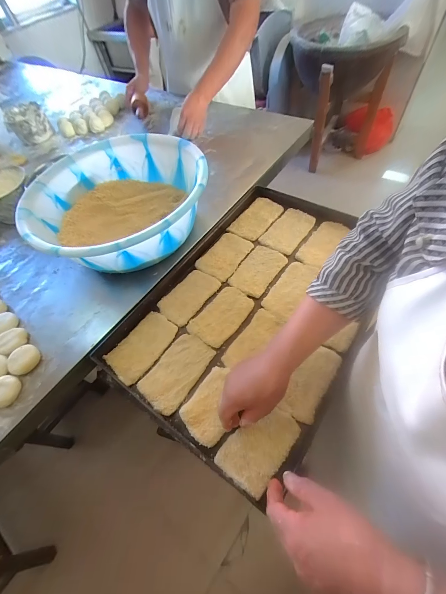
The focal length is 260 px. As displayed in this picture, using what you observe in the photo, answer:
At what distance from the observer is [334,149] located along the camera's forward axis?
6.103ft

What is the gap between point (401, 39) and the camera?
4.585 feet

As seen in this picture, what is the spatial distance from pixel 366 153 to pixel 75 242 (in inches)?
85.36

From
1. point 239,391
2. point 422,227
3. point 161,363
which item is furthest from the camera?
point 161,363

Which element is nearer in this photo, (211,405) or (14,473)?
(211,405)

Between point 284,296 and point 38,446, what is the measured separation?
119.5cm

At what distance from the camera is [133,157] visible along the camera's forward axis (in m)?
0.707

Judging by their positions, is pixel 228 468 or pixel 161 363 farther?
pixel 161 363

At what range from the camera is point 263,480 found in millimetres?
399

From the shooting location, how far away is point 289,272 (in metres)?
0.597

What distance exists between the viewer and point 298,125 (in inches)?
33.98

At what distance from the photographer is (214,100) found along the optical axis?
940 millimetres

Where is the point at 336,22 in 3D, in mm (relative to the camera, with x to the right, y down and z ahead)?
(723, -1755, 1678)

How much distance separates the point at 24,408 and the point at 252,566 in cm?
102.5

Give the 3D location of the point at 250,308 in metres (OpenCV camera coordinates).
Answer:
(0.059, 0.024, 0.565)

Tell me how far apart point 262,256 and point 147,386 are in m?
0.380

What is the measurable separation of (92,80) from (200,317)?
142.7 centimetres

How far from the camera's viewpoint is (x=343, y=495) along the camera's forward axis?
16.88 inches

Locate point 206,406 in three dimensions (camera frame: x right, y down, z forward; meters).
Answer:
(-0.029, 0.193, 0.464)

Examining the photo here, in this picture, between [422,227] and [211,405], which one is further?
[211,405]

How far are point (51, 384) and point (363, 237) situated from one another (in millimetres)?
576

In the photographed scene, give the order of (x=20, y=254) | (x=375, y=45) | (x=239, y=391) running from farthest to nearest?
(x=375, y=45) > (x=20, y=254) > (x=239, y=391)

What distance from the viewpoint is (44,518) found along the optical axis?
101.0cm
